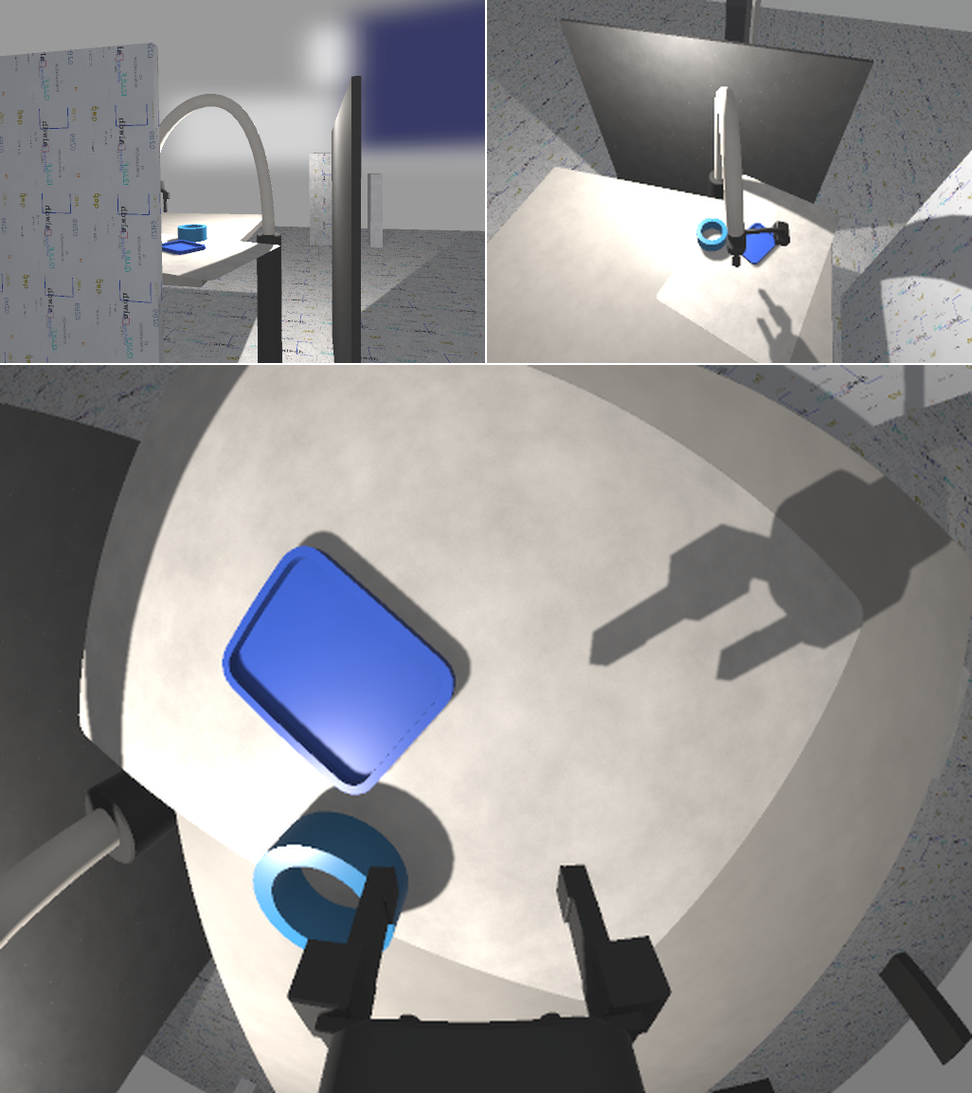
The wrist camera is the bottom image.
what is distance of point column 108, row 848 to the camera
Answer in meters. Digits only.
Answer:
0.268
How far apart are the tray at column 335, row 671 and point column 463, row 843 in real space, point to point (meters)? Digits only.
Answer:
0.145
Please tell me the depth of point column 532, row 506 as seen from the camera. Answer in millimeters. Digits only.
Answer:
212
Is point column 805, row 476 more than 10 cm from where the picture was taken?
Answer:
Yep
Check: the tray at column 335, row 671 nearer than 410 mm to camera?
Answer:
Yep
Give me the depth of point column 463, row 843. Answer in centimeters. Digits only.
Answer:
27.6
